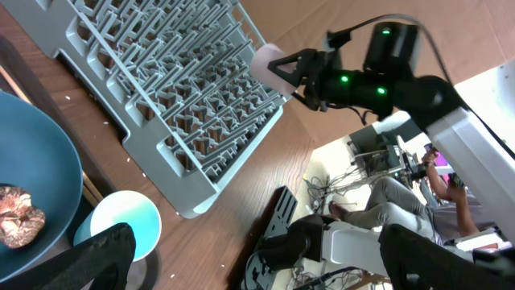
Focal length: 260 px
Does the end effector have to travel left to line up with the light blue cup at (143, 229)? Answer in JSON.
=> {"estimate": true}
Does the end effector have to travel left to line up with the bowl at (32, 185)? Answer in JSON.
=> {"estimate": true}
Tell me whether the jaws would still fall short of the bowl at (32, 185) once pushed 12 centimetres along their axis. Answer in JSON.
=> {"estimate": true}
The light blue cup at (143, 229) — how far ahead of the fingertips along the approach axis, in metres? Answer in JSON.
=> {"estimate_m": 0.168}
